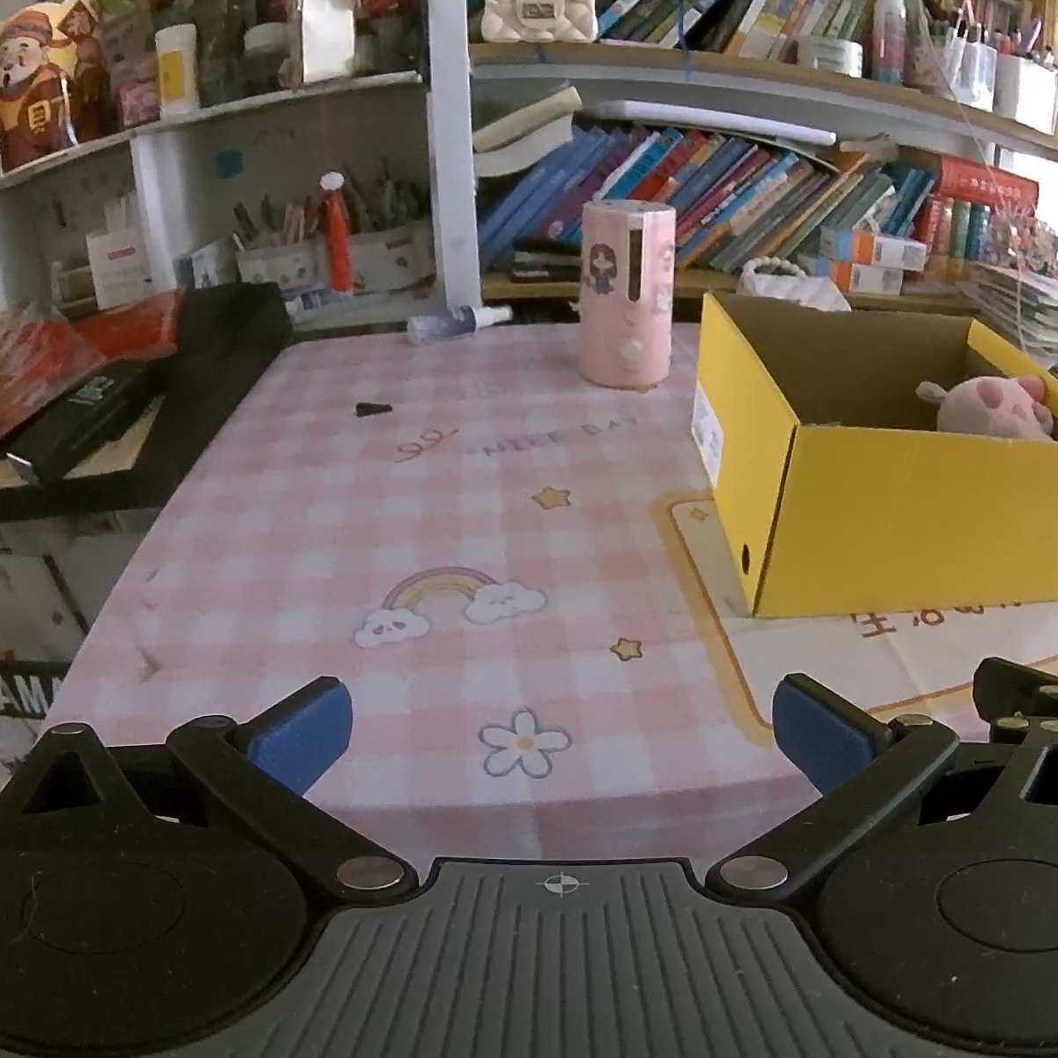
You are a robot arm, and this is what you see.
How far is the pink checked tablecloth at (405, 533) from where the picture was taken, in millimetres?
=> The depth is 418 millimetres.
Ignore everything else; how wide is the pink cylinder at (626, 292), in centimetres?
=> Maybe 8.3 centimetres.
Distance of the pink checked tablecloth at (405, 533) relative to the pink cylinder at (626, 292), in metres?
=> 0.288 metres or so.
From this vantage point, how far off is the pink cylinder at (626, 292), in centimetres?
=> The camera is 54.2 centimetres from the pink cylinder at (626, 292).
